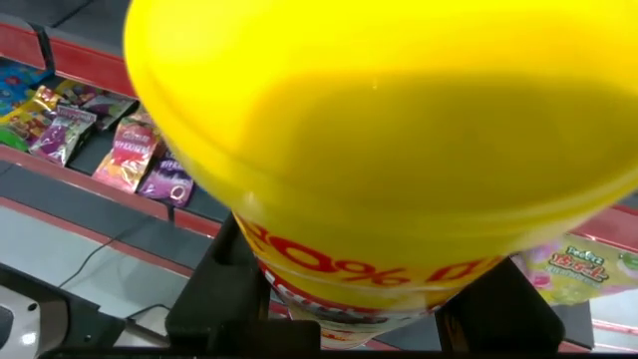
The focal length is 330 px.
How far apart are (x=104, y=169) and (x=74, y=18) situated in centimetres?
44.4

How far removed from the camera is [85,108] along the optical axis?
0.806 metres

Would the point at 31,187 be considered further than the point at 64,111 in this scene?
Yes

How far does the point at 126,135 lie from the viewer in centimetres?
75.0

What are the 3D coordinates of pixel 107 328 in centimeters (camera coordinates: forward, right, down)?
(33.7, -21.9, 15.2)

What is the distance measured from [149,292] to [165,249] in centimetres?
15.8

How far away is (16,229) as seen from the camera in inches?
44.93

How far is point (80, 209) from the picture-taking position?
3.578 ft

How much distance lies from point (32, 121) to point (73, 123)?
112 mm

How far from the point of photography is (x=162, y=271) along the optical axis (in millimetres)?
1088

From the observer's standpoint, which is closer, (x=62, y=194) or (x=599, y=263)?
(x=599, y=263)

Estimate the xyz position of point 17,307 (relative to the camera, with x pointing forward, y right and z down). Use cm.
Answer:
(32.4, -29.7, 12.5)

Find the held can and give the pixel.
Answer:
(379,150)

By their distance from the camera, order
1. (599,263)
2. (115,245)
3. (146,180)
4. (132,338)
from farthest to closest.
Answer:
1. (115,245)
2. (146,180)
3. (599,263)
4. (132,338)

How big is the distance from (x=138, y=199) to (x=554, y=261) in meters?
0.828

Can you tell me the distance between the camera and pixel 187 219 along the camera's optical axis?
70.5 cm

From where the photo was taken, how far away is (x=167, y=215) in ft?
2.353

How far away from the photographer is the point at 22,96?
32.29 inches
